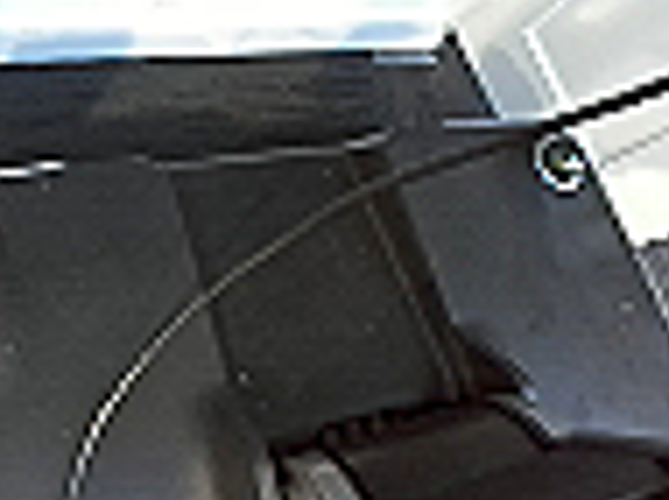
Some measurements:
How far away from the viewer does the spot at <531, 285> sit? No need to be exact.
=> About 0.57 m.
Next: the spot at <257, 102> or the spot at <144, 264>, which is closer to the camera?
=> The spot at <144, 264>.
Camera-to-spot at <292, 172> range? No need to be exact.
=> About 0.57 m.
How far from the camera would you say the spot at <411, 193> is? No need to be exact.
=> About 0.56 m.
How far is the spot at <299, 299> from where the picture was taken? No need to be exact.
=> About 0.51 m.
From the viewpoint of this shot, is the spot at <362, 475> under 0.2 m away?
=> Nope.
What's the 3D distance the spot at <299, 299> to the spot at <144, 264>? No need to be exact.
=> About 0.13 m.
